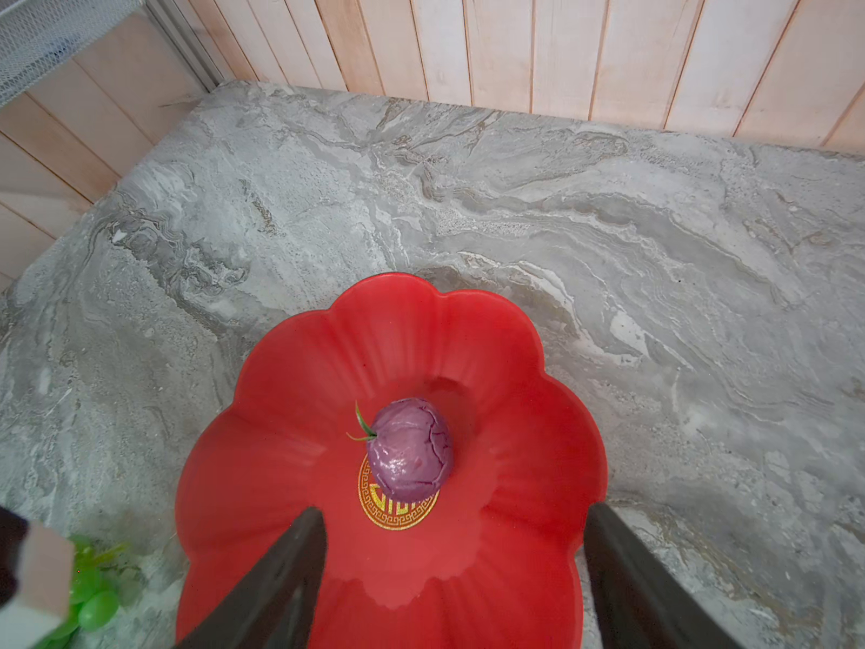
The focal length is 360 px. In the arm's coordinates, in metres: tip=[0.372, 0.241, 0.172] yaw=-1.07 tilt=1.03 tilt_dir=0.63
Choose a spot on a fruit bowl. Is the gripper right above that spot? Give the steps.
Fruit bowl: at (456, 569)
Going straight down, the gripper lands at: (497, 542)
Gap right in the image ≈ -0.026 m
Gap up in the image ≈ -0.013 m
Image right, in the arm's axes = (cos(yaw), sin(yaw)) = (cos(-1.07), sin(-1.07)) = (0.480, -0.877)
Image up, in the arm's axes = (-sin(yaw), cos(yaw)) = (0.877, 0.480)
Move = gap right · image right + gap up · image up = -0.026 · (0.480, -0.877) + (-0.013) · (0.877, 0.480) = (-0.024, 0.017) m
Goal = tip + move = (0.372, 0.241) + (-0.024, 0.017) = (0.348, 0.258) m
Distance to move = √((-0.024)² + 0.017²) = 0.029 m
Lined up (within 0.02 m)? 0.029 ≥ 0.02, so no
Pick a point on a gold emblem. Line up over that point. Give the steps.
Gold emblem: at (391, 515)
Going straight down, the gripper lands at: (497, 542)
Gap right in the image ≈ -0.070 m
Gap up in the image ≈ 0.016 m
Image right, in the arm's axes = (cos(yaw), sin(yaw)) = (cos(-1.07), sin(-1.07)) = (0.480, -0.877)
Image up, in the arm's axes = (-sin(yaw), cos(yaw)) = (0.877, 0.480)
Move = gap right · image right + gap up · image up = -0.070 · (0.480, -0.877) + 0.016 · (0.877, 0.480) = (-0.020, 0.069) m
Goal = tip + move = (0.372, 0.241) + (-0.020, 0.069) = (0.352, 0.310) m
Distance to move = √((-0.020)² + 0.069²) = 0.072 m
Lined up before moving (within 0.02 m)? 0.072 ≥ 0.02, so no
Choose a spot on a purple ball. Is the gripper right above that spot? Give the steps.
Purple ball: at (408, 451)
Going straight down, the gripper lands at: (497, 542)
Gap right in the image ≈ -0.043 m
Gap up in the image ≈ 0.042 m
Image right, in the arm's axes = (cos(yaw), sin(yaw)) = (cos(-1.07), sin(-1.07)) = (0.480, -0.877)
Image up, in the arm's axes = (-sin(yaw), cos(yaw)) = (0.877, 0.480)
Move = gap right · image right + gap up · image up = -0.043 · (0.480, -0.877) + 0.042 · (0.877, 0.480) = (0.016, 0.058) m
Goal = tip + move = (0.372, 0.241) + (0.016, 0.058) = (0.388, 0.299) m
Distance to move = √(0.016² + 0.058²) = 0.060 m
Lined up (within 0.02 m)? 0.060 ≥ 0.02, so no
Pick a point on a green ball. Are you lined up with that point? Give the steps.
Green ball: at (99, 609)
Going straight down, the gripper lands at: (497, 542)
Gap right in the image ≈ -0.257 m
Gap up in the image ≈ -0.034 m
Image right, in the arm's axes = (cos(yaw), sin(yaw)) = (cos(-1.07), sin(-1.07)) = (0.480, -0.877)
Image up, in the arm's axes = (-sin(yaw), cos(yaw)) = (0.877, 0.480)
Move = gap right · image right + gap up · image up = -0.257 · (0.480, -0.877) + (-0.034) · (0.877, 0.480) = (-0.153, 0.209) m
Goal = tip + move = (0.372, 0.241) + (-0.153, 0.209) = (0.219, 0.450) m
Distance to move = √((-0.153)² + 0.209²) = 0.259 m
Lined up (within 0.02 m)? 0.259 ≥ 0.02, so no
